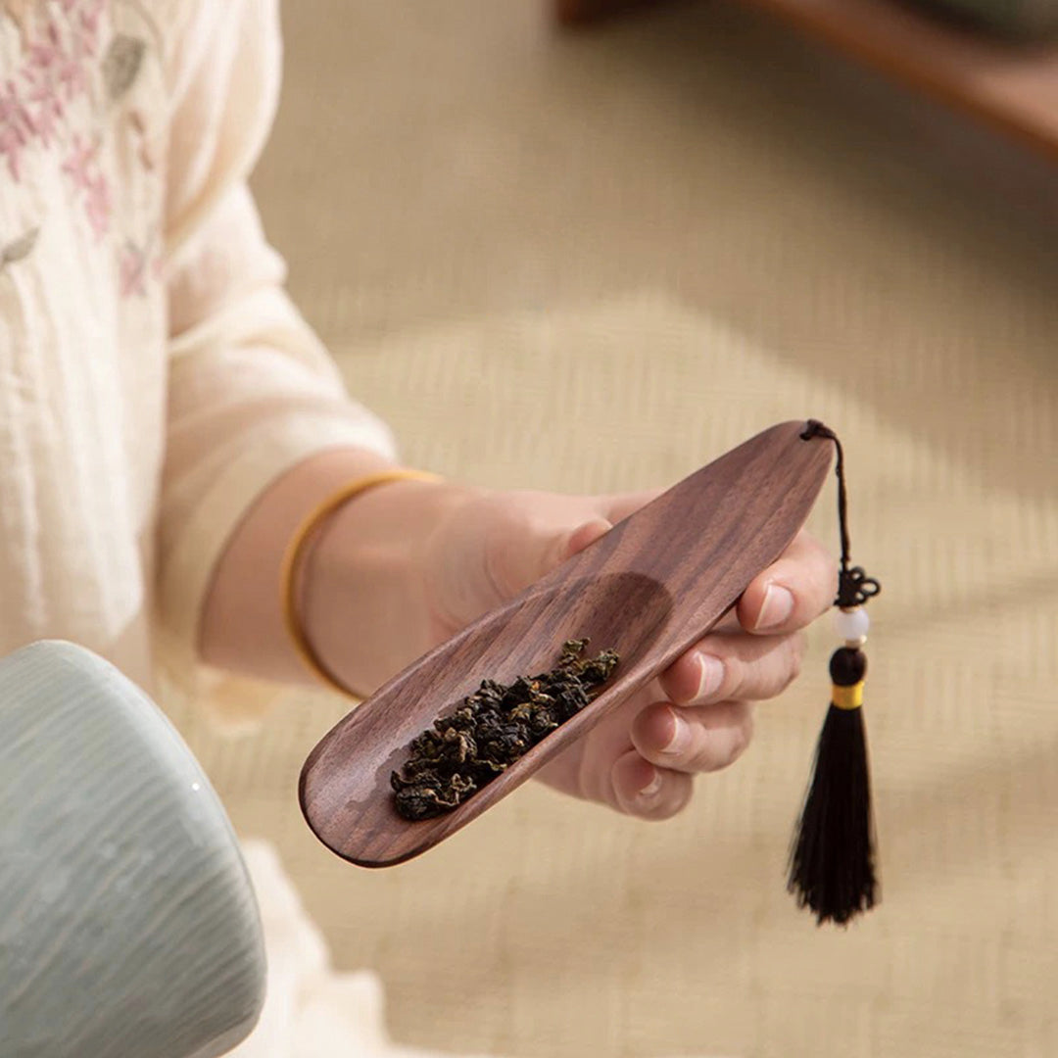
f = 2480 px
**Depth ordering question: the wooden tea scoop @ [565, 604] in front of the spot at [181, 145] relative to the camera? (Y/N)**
Y.

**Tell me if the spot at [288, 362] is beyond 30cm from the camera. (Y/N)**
Y.

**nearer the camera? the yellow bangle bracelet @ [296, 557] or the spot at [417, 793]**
That's the spot at [417, 793].

